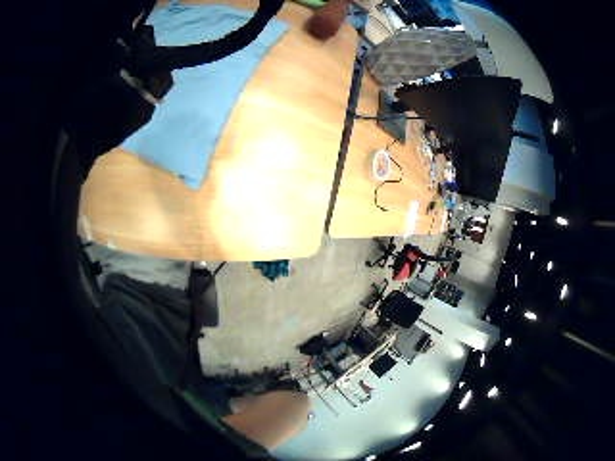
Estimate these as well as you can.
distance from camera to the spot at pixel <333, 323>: 1944mm
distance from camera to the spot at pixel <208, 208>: 235mm
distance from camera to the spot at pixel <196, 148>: 183mm
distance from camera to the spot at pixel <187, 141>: 172mm
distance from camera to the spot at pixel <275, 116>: 253mm
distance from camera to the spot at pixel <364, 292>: 2118mm
